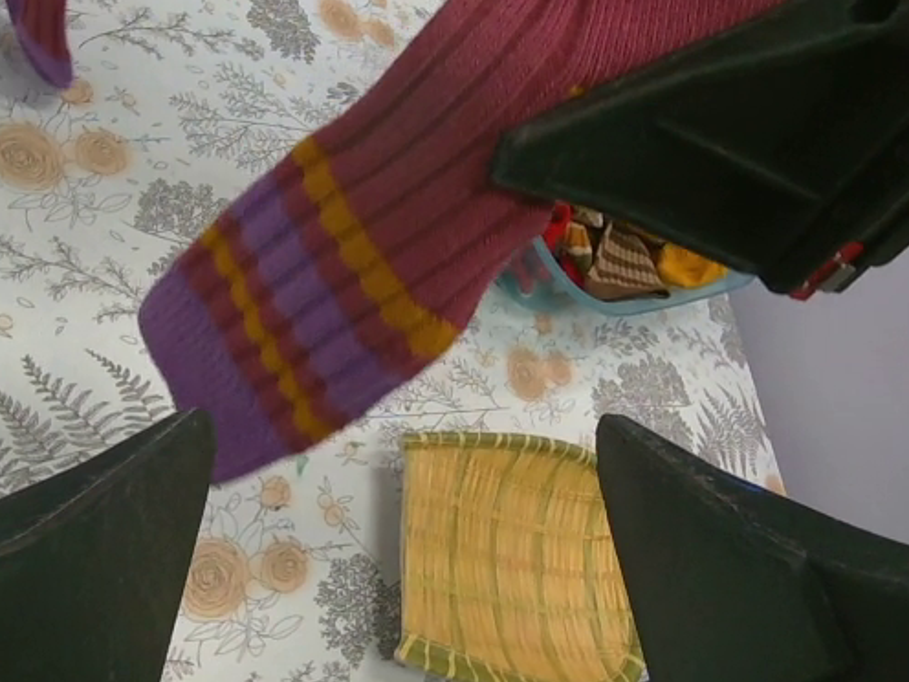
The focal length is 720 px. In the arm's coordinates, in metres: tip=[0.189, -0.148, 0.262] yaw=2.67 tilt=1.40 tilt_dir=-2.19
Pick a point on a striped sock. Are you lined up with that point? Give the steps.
Striped sock: pixel (347, 268)
Where the gripper would land, going straight down: (62, 574)
Error right in the picture ≈ -0.004 m
Error up in the picture ≈ 0.047 m
Picture right, in the arm's axes = (cos(yaw), sin(yaw)) = (cos(2.67), sin(2.67)) = (-0.891, 0.454)
Picture up, in the arm's axes = (-sin(yaw), cos(yaw)) = (-0.454, -0.891)
Move = error right * picture right + error up * picture up = -0.004 * (-0.891, 0.454) + 0.047 * (-0.454, -0.891) = (-0.018, -0.044) m
Goal = tip + move = (0.189, -0.148) + (-0.018, -0.044) = (0.171, -0.192) m
Distance to move = sqrt((-0.018)^2 + (-0.044)^2) = 0.048 m
Lined up (within 0.02 m)? 0.048 >= 0.02, so no
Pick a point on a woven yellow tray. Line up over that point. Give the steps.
Woven yellow tray: pixel (515, 594)
Where the gripper would land, going straight down: (62, 574)
Error right in the picture ≈ 0.274 m
Error up in the picture ≈ 0.014 m (measured in the arm's xy plane; from this camera angle, the point appears below the landing spot)
Picture right, in the arm's axes = (cos(yaw), sin(yaw)) = (cos(2.67), sin(2.67)) = (-0.891, 0.454)
Picture up, in the arm's axes = (-sin(yaw), cos(yaw)) = (-0.454, -0.891)
Move = error right * picture right + error up * picture up = 0.274 * (-0.891, 0.454) + 0.014 * (-0.454, -0.891) = (-0.250, 0.112) m
Goal = tip + move = (0.189, -0.148) + (-0.250, 0.112) = (-0.061, -0.036) m
Distance to move = sqrt((-0.250)^2 + 0.112^2) = 0.274 m
Lined up before the move (within 0.02 m)? 0.274 >= 0.02, so no
